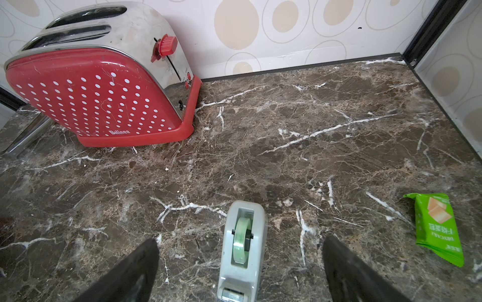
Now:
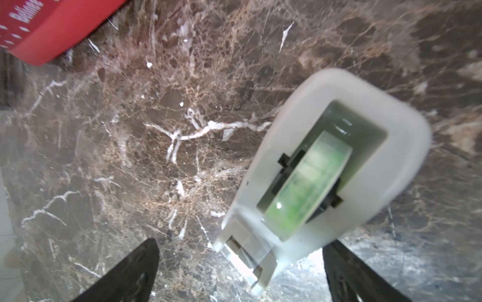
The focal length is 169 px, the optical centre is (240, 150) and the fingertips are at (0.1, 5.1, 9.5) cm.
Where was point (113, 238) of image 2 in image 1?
[71, 284]
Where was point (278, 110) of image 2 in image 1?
[223, 203]
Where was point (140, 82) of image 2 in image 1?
[157, 175]
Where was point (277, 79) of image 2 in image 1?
[224, 191]
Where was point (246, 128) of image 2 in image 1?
[208, 209]
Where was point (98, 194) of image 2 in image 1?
[79, 241]
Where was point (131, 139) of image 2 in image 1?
[135, 204]
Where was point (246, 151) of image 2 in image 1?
[205, 220]
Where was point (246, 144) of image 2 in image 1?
[206, 216]
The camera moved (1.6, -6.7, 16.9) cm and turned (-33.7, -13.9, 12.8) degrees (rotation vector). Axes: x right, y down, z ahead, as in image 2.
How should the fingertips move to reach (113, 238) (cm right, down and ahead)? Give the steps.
Same point in image 1: (71, 284)
Lens distortion: small, but non-square pixels can throw off triangulation
Depth ≈ 23.1 cm
Right of the camera ≈ -17.4 cm
Down from the camera ≈ 11.3 cm
Offset = (right, down, depth) - fingertips = (-17.4, 11.3, 23.1) - (0.1, 5.1, 9.5) = (-17.5, 6.2, 13.6) cm
If I closed now, would that point be between the fingertips? no
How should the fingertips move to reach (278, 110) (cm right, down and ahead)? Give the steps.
Same point in image 1: (223, 203)
Lens distortion: small, but non-square pixels can throw off triangulation
Depth ≈ 12.3 cm
Right of the camera ≈ 2.8 cm
Down from the camera ≈ -2.7 cm
Offset = (right, down, depth) - fingertips = (2.8, -2.7, 12.3) - (0.1, 5.1, 9.5) = (2.7, -7.8, 2.8) cm
If I closed now, would that point be between the fingertips? no
